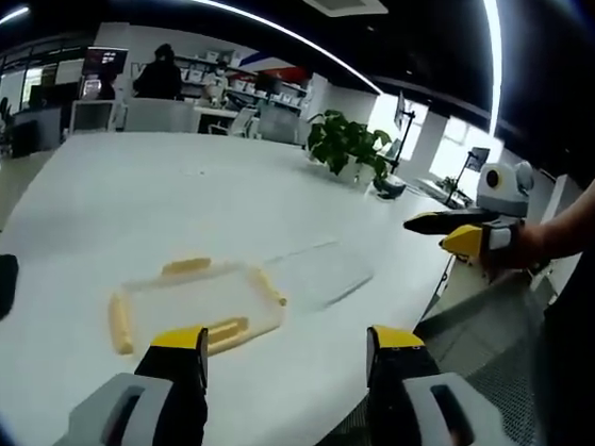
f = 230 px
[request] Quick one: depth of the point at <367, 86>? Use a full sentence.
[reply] The range from the camera to the point at <367, 86> is 553.5 centimetres.
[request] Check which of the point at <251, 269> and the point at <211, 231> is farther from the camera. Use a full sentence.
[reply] Ranking the point at <251, 269> and the point at <211, 231> by depth, the farther comes out as the point at <211, 231>.
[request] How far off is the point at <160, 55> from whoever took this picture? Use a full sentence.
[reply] In camera coordinates, the point at <160, 55> has a depth of 158.8 centimetres.
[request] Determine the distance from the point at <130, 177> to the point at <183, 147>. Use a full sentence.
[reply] The distance from the point at <130, 177> to the point at <183, 147> is 37.1 centimetres.
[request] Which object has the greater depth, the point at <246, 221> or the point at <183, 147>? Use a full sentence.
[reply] Depth comparison of the point at <246, 221> and the point at <183, 147>: the farther is the point at <183, 147>.
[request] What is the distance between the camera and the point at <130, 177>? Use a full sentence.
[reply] The picture puts the point at <130, 177> at a depth of 42.3 centimetres.
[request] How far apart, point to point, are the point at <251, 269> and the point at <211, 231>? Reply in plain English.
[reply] Straight-line distance, the point at <251, 269> to the point at <211, 231>: 10.5 centimetres.
